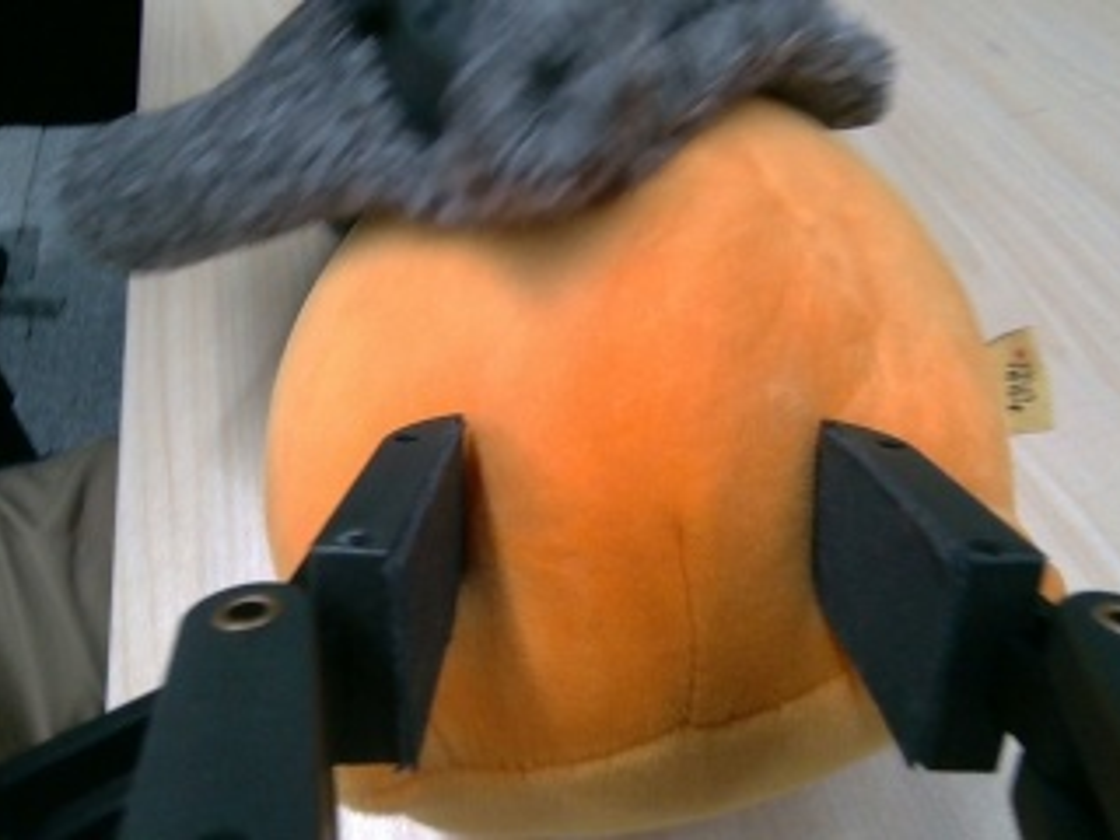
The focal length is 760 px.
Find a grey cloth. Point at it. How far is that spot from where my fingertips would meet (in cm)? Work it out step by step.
Where the fingertips would meet: pixel (623, 464), depth: about 11.2 cm
Grey cloth: pixel (586, 82), depth: about 10.1 cm
Forward = object depth - fingertip depth = 10.1 - 11.2 = -1.1 cm
Right of the fingertips: about -0.6 cm
Down from the fingertips: about -5.1 cm
Total distance = sqrt(forward^2 + right^2 + down^2) = sqrt((-1.1)^2 + (-0.6)^2 + (-5.1)^2) = 5.3 cm
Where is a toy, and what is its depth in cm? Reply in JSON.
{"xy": [638, 278], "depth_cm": 9.2}
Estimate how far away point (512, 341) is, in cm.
9.4
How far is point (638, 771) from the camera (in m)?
0.089
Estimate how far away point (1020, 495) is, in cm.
18.9
